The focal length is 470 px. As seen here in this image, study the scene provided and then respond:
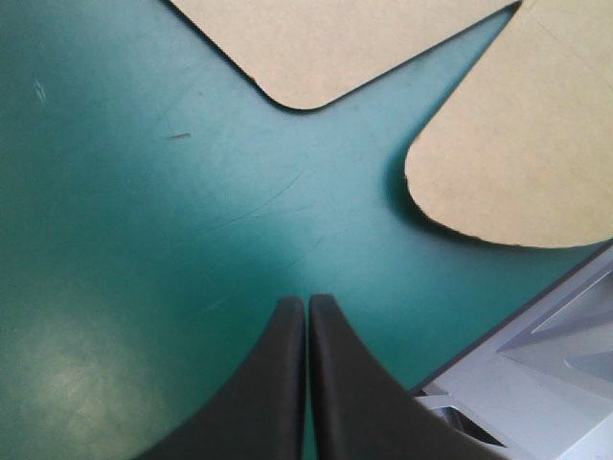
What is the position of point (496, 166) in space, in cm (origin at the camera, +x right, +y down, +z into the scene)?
(7.6, -1.6, 18.7)

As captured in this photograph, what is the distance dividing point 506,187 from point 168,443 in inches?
6.38

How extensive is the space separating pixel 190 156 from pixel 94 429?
10.4 cm

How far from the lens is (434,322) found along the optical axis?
7.17 inches

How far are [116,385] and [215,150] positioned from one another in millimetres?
93

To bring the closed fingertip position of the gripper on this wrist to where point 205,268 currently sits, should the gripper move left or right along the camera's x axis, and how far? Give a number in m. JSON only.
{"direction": "left", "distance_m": 0.038}

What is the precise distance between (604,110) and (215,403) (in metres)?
0.193

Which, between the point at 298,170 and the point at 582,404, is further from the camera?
the point at 582,404

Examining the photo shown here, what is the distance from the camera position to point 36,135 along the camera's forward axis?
0.176 m

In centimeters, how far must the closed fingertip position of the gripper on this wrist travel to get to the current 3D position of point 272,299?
6.0

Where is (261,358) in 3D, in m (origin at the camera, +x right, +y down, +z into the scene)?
(-0.007, 0.028, 0.086)

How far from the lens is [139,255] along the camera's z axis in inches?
6.94

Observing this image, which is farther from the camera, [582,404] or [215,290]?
[582,404]

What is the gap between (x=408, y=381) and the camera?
0.180 metres

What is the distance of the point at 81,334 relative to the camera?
173mm

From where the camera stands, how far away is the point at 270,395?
75 mm

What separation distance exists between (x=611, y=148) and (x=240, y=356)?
0.547 ft

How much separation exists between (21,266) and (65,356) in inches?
1.42

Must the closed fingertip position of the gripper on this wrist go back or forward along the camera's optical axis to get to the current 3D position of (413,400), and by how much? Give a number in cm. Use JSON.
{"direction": "back", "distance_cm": 4.7}

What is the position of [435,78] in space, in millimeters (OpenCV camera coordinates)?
(53, -51, 189)

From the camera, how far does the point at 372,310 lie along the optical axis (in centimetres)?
18.1

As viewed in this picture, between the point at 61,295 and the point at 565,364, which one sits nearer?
the point at 61,295

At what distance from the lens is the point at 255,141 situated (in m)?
0.182

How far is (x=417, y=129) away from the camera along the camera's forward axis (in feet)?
0.617

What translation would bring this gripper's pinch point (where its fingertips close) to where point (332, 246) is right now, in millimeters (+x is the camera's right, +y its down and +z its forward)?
(10, -16, 62)
